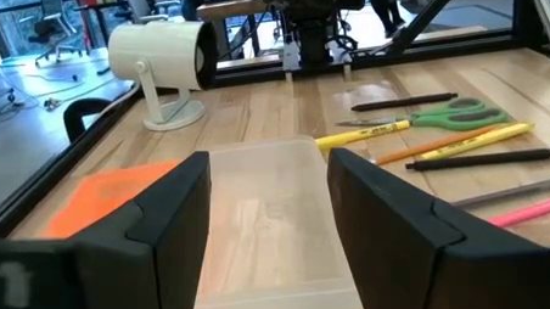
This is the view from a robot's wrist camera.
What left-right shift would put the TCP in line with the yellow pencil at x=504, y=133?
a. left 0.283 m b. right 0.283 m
b
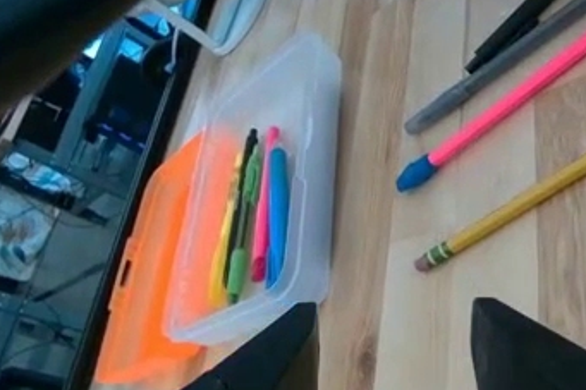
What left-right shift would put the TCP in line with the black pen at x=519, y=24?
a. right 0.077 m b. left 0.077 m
a
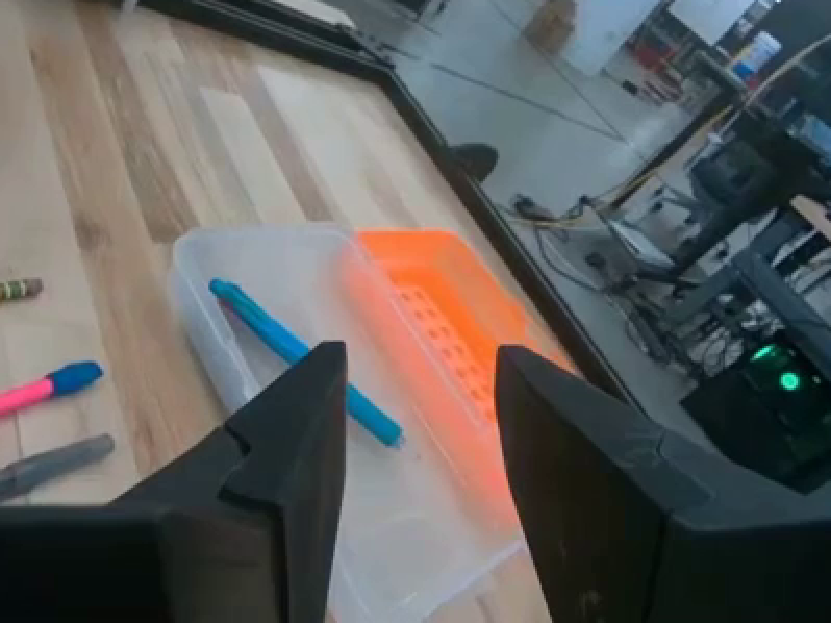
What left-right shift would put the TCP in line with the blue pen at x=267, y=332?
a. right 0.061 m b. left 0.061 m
b
